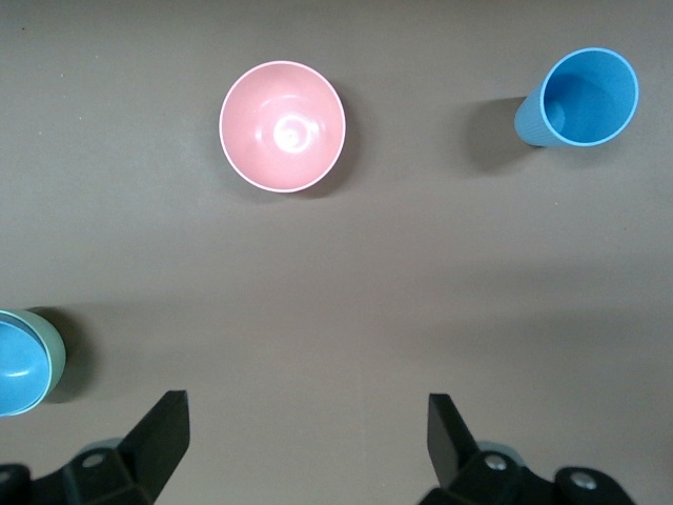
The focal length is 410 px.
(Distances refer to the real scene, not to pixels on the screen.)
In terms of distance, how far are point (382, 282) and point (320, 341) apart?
108 millimetres

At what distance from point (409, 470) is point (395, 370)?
0.137m

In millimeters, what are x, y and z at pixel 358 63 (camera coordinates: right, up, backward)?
(22, 220, -467)

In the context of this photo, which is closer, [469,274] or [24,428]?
[469,274]

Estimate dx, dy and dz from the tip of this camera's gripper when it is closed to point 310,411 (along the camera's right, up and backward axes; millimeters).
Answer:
(-26, -144, -360)

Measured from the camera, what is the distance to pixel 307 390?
0.521 metres

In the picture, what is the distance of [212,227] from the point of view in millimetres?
505

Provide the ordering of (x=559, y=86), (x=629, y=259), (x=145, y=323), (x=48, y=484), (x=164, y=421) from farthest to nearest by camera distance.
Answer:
1. (x=145, y=323)
2. (x=629, y=259)
3. (x=559, y=86)
4. (x=164, y=421)
5. (x=48, y=484)

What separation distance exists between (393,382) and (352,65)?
1.262ft

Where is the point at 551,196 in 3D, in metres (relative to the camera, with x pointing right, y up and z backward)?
(0.245, 0.067, -0.468)

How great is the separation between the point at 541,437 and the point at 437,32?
50.2cm

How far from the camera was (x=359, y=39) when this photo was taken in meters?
0.463

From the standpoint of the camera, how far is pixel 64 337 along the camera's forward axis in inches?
21.29

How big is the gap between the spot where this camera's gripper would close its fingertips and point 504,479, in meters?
0.084

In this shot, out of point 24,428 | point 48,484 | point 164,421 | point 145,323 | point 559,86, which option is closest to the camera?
point 48,484

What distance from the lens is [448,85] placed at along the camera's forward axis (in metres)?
0.462

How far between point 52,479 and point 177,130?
459 millimetres

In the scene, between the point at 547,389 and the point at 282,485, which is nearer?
the point at 547,389

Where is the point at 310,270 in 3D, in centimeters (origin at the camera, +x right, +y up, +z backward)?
(-3.5, -2.0, -50.1)

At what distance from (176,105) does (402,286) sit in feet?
1.152

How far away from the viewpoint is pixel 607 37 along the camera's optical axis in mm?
442

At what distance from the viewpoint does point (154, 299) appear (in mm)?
523

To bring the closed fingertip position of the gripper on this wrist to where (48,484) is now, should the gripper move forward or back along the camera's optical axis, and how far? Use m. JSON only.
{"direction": "back", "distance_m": 0.061}

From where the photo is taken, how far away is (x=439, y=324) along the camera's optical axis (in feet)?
1.630

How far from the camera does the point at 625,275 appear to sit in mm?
472

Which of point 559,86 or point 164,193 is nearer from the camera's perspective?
point 559,86

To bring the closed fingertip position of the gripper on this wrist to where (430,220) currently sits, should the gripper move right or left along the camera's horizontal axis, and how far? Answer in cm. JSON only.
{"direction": "right", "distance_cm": 11.9}
